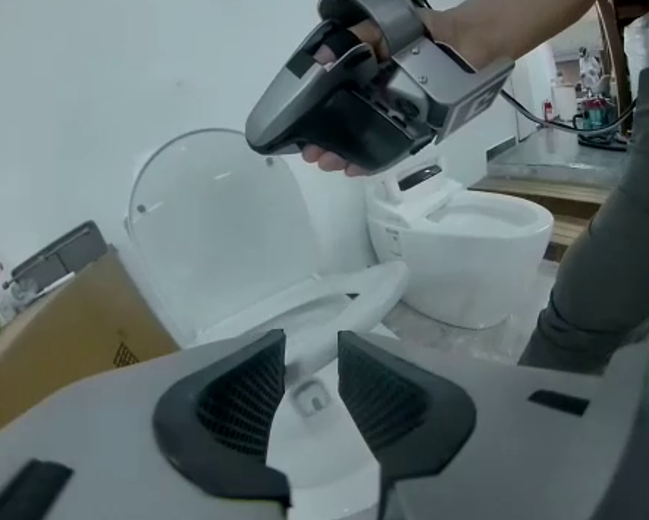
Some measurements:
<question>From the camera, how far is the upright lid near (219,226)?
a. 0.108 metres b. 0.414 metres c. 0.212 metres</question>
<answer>b.</answer>
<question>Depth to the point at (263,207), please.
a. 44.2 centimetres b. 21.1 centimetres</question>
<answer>a.</answer>
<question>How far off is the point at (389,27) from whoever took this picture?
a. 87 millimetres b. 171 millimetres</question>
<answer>a.</answer>
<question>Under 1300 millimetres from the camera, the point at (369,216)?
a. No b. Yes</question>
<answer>b.</answer>
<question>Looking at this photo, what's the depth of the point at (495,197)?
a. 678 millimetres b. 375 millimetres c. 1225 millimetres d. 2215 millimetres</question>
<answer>a.</answer>
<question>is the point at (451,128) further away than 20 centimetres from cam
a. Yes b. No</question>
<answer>b.</answer>
